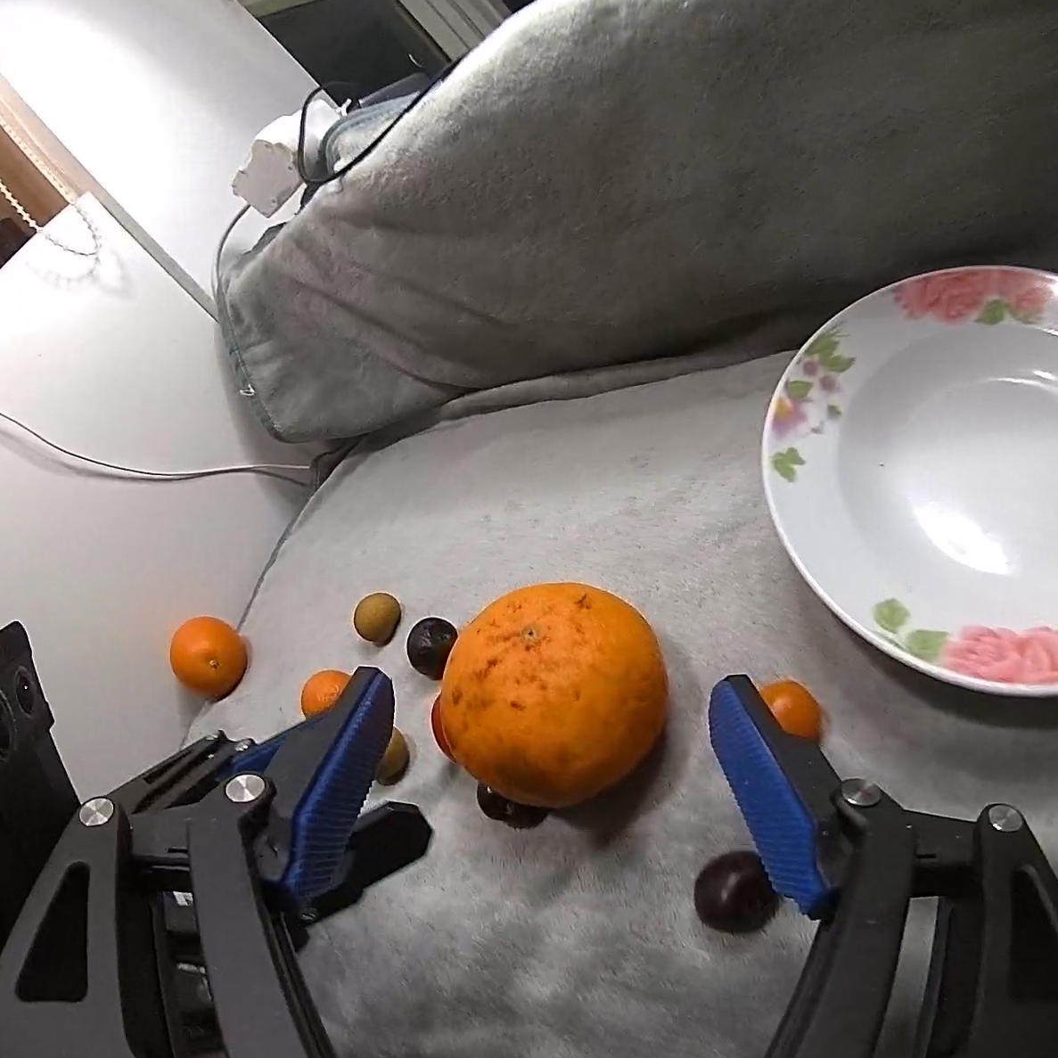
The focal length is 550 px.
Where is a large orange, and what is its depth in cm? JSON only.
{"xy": [555, 686], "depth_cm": 14.2}
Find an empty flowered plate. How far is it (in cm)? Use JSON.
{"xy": [997, 472], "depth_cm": 14.1}
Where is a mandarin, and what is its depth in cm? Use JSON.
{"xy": [207, 655], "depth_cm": 34.9}
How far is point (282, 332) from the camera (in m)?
0.390
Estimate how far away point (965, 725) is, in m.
0.113
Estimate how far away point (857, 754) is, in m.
0.129
